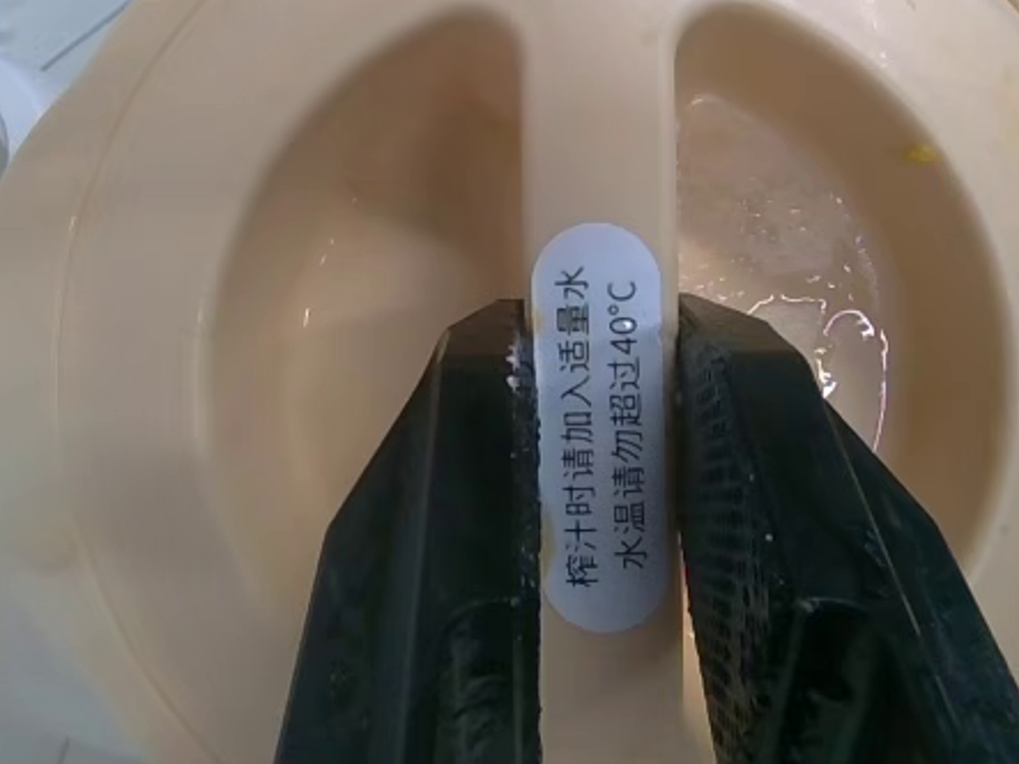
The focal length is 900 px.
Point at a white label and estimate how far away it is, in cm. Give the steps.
Location: (594, 277)
Edges: (593, 224), (606, 631)
Size in pixels = √((606 − 593)² + (631 − 224)²) = 407 px
Real size ≈ 4.0 cm
Distance = focal length × real size / size in pixels = 900 × 4.0 / 407 = 8.8 cm
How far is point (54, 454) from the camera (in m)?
0.099
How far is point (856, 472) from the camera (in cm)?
6.8
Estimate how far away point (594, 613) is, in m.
0.087
